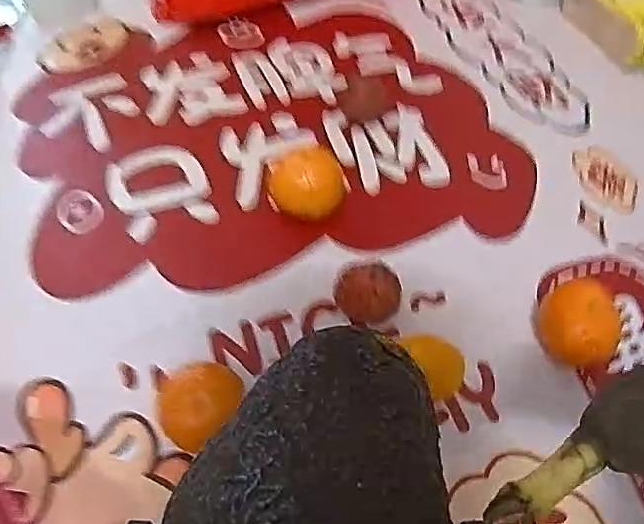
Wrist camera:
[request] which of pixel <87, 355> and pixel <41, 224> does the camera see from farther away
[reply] pixel <41, 224>
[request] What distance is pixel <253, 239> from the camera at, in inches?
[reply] 13.4
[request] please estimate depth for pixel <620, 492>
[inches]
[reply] 10.4
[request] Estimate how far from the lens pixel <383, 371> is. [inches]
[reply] 4.7
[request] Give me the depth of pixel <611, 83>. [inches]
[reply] 19.3
